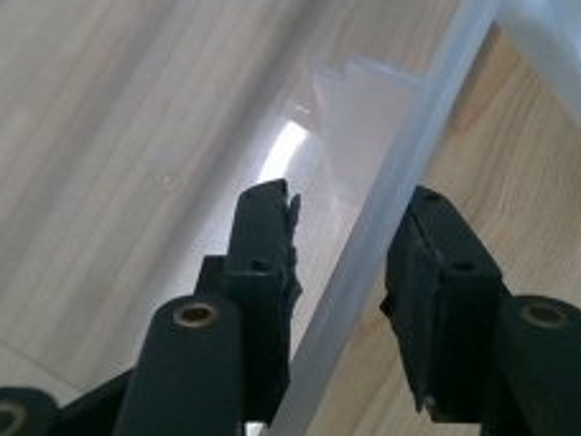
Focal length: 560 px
Is point (47, 276) less than 0.3 m from the camera? (Y/N)
Y

Point (225, 363) or point (192, 286): which one is nearer the camera?
point (225, 363)

Give the range difference of point (34, 131) relative to point (253, 386). [metres] Round it. Leave out the unit.
0.11

How far does the camera sit from point (133, 202) in metres? Round it. Leave out the unit.
0.18

Could you estimate how far point (508, 65) is from the camera in metres? Round it. Leave out the unit.
0.18

